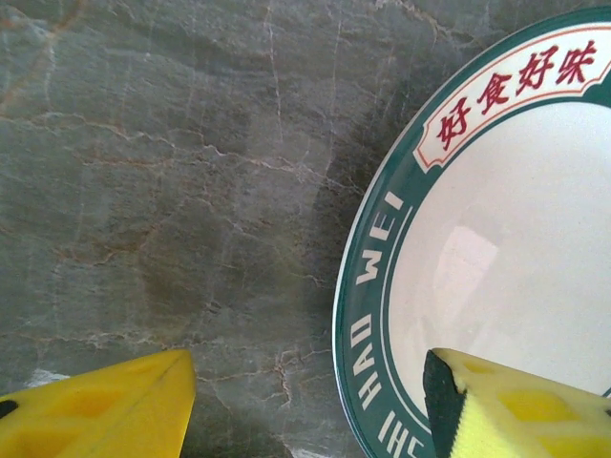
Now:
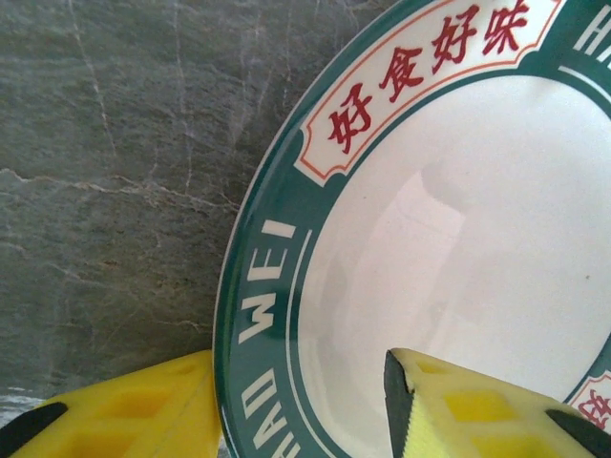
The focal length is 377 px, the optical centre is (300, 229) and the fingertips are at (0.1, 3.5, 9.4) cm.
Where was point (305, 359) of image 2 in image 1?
[391, 314]
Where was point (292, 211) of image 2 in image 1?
[404, 188]
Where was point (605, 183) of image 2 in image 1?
out of view
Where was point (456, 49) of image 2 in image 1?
[536, 78]
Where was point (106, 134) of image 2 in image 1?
[278, 126]
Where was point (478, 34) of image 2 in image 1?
[554, 68]
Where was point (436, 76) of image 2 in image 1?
[518, 97]
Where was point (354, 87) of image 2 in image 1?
[461, 99]
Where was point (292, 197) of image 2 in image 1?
[406, 178]
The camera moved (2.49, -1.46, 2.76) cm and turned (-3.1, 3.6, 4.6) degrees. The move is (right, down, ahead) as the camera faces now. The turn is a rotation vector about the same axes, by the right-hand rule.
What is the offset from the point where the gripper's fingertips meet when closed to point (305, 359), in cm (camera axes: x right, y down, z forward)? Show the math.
Same point in image 1: (391, 314)
Lens distortion: small
Corrected for the turn = (391, 314) rotated by (3.1, -3.6, -4.6) degrees = (371, 285)
Shift in y = 285 - 359 = -74 px
Pixels from centre = 285 - 229 = 56 px
Depth = (focal length * move down - pixels from centre * move ahead) / shift = (377 * (-1.46) - 56 * 2.76) / (-74) = (-550.42 - 154.56) / (-74) = -704.98 / (-74) = 9.5 cm
Right of the camera = (x - centre x) * depth / focal length = (305 - 300) * 9.5 / 377 = 0.1 cm
Down from the camera = (y - centre y) * depth / focal length = (359 - 229) * 9.5 / 377 = 3.3 cm
From the fingertips = (right, down, depth) - fingertips = (0.1, 3.3, 9.5) - (0.1, 3.5, 9.4) = (0.0, -0.2, 0.1) cm
Between the fingers? yes
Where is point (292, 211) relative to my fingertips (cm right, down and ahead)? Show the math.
Same point in image 1: (404, 188)
Lens distortion: small
Corrected for the turn = (404, 188) rotated by (3.1, -3.6, -4.6) degrees = (375, 161)
Shift in x = 375 - 292 = 83 px
Pixels from centre = 375 - 300 = 75 px
Depth = (focal length * move right - pixels from centre * move ahead) / shift = (377 * 2.49 - 75 * 2.76) / 83 = (938.73 - 207) / 83 = 731.73 / 83 = 8.8 cm
Right of the camera = (x - centre x) * depth / focal length = (292 - 300) * 8.8 / 377 = -0.2 cm
Down from the camera = (y - centre y) * depth / focal length = (211 - 229) * 8.8 / 377 = -0.4 cm
From the fingertips = (right, down, depth) - fingertips = (-0.2, -0.4, 8.8) - (0.1, 3.5, 9.4) = (-0.3, -3.9, -0.6) cm
Between the fingers? no
